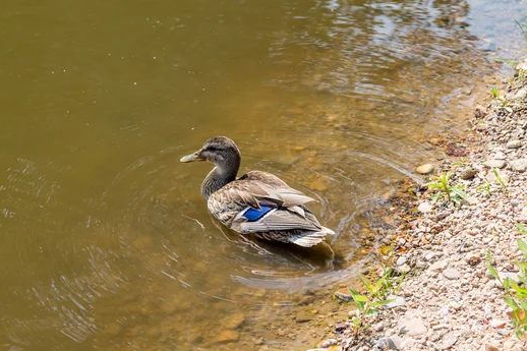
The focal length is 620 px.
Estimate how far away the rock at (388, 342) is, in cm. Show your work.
Endpoints: (377, 341), (401, 343)
Physical size ≈ 17.7 cm
Apparent size = √((401 − 377)² + (343 − 341)²) = 24 px
Depth = focal length × physical size / apparent size = 620 × 17.7 / 24 = 457.2 cm
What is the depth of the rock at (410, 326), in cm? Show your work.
Endpoints: (398, 326), (426, 327)
Physical size ≈ 20.7 cm
Apparent size = √((426 − 398)² + (327 − 326)²) = 28 px
Depth = focal length × physical size / apparent size = 620 × 20.7 / 28 = 458.4 cm
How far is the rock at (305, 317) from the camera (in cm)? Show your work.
Endpoints: (295, 318), (315, 315)
Physical size ≈ 17.5 cm
Apparent size = √((315 − 295)² + (318 − 315)²) = 20 px
Depth = focal length × physical size / apparent size = 620 × 17.5 / 20 = 542.5 cm
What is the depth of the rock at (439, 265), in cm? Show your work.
Endpoints: (428, 267), (447, 265)
Physical size ≈ 15.4 cm
Apparent size = √((447 − 428)² + (267 − 265)²) = 19 px
Depth = focal length × physical size / apparent size = 620 × 15.4 / 19 = 502.5 cm
